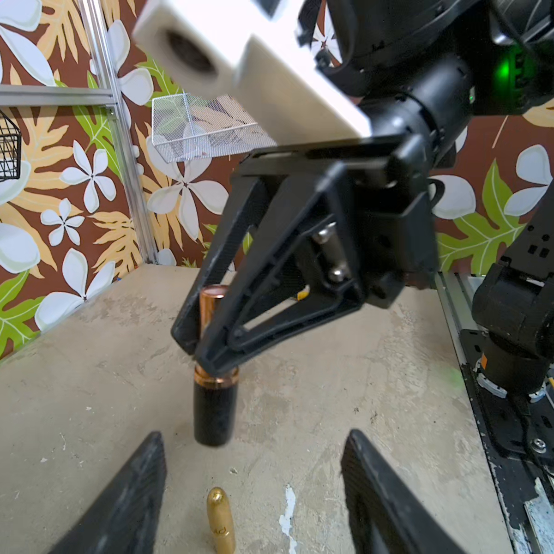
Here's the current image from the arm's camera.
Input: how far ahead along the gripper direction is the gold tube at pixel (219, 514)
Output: 7.6 centimeters
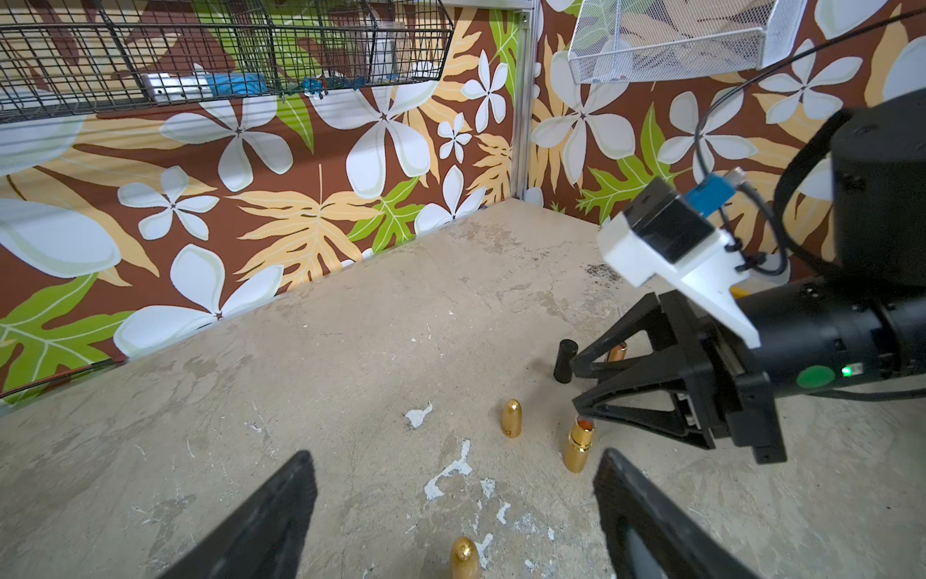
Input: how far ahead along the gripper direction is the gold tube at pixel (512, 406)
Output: 16.6 centimeters
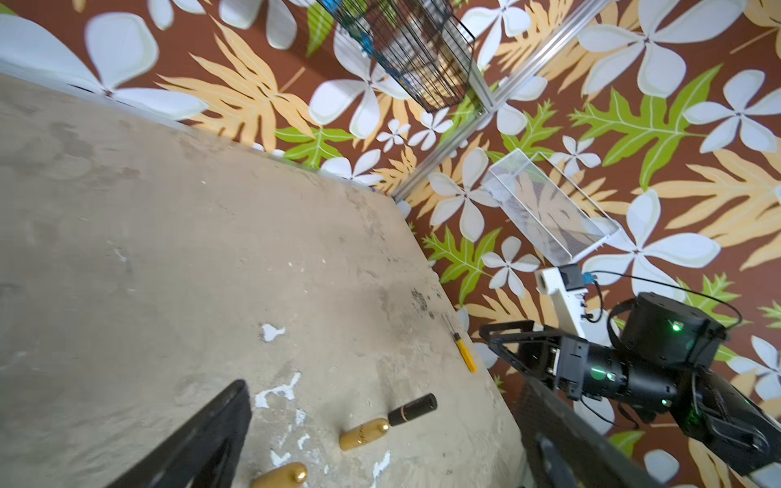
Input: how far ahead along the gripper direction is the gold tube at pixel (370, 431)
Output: 12.0 centimeters
